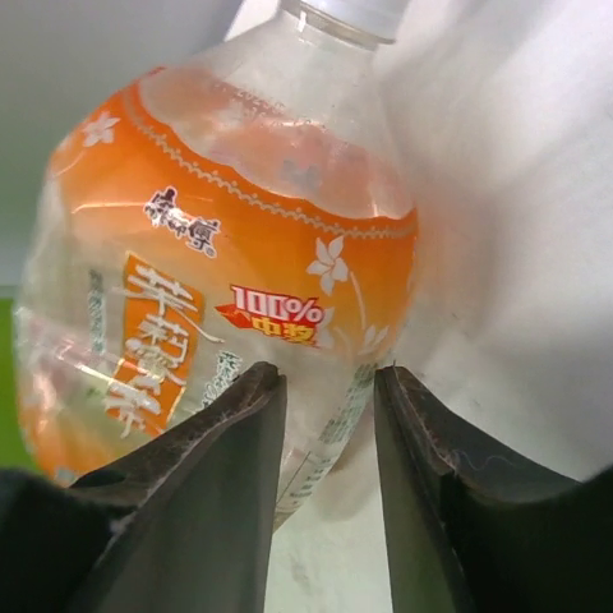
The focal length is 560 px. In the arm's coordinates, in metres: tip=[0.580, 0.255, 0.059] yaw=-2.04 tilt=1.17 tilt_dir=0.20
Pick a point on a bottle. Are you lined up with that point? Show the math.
Bottle: pixel (222, 252)
Spot straight below the gripper: (437, 359)
Offset right in the image ≈ 0.006 m (as if seen from straight overhead; perspective puts the point's pixel left of the landing spot)
Offset up in the image ≈ 0.032 m
Image right, in the arm's axes = (cos(yaw), sin(yaw)) = (cos(-2.04), sin(-2.04)) = (-0.452, -0.892)
Image up, in the arm's axes = (-sin(yaw), cos(yaw)) = (0.892, -0.452)
Move = offset right · image right + offset up · image up = 0.006 · (-0.452, -0.892) + 0.032 · (0.892, -0.452) = (0.026, -0.020) m
Target = tip + move = (0.580, 0.255) + (0.026, -0.020) = (0.606, 0.235) m
Length of the move = √(0.026² + (-0.020)²) = 0.033 m
Lined up (within 0.02 m)? 0.033 ≥ 0.02, so no
